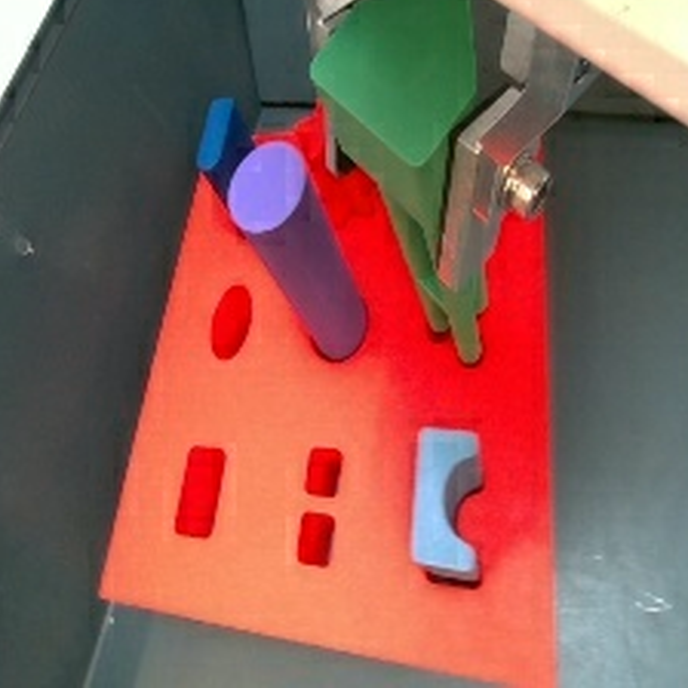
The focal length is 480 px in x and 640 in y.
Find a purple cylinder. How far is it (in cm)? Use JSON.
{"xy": [274, 201], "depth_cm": 18.6}
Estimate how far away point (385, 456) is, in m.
0.244
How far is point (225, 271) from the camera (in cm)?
30.6
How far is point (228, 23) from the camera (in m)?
0.389
